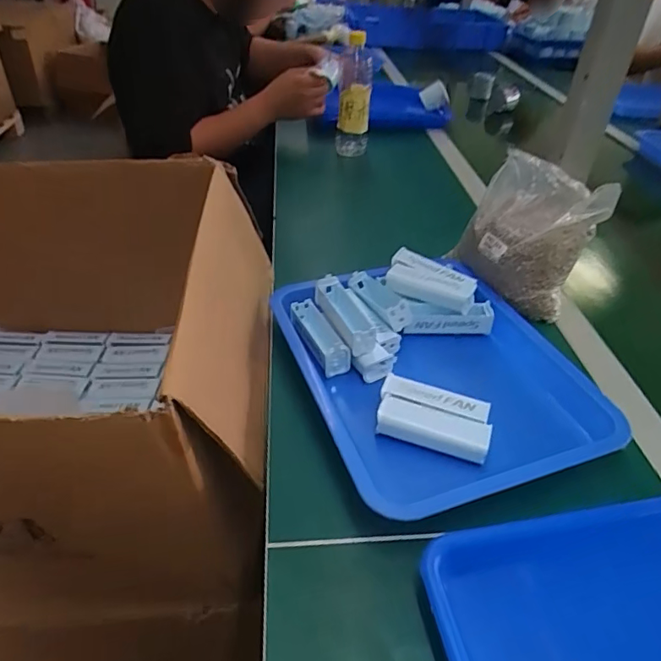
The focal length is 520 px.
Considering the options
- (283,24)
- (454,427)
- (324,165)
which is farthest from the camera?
(283,24)

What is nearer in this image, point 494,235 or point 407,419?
point 407,419

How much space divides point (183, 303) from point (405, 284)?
0.285 metres

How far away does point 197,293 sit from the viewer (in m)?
0.461

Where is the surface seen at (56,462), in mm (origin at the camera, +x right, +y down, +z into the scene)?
(-219, 106, 412)

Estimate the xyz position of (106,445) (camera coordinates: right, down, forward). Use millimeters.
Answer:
(-169, 86, 389)

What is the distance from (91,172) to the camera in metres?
0.665

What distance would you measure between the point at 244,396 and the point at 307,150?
0.797 metres

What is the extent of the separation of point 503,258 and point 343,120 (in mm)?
561

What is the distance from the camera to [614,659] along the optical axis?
0.399 meters

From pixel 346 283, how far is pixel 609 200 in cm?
30.7

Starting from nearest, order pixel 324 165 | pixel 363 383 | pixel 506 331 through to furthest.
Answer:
pixel 363 383
pixel 506 331
pixel 324 165

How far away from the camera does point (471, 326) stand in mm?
598

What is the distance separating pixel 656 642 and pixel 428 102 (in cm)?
115.5

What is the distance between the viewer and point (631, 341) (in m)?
1.740

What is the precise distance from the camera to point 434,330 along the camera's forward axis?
0.603 metres

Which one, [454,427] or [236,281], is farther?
[236,281]

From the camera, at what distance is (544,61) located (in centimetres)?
195.4

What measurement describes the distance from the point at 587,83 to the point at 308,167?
0.639 metres

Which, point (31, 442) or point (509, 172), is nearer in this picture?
point (31, 442)

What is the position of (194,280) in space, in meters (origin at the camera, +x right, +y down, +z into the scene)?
(-0.121, -0.045, 0.461)

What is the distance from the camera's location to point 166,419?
368mm

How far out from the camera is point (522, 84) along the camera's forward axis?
186.8 centimetres
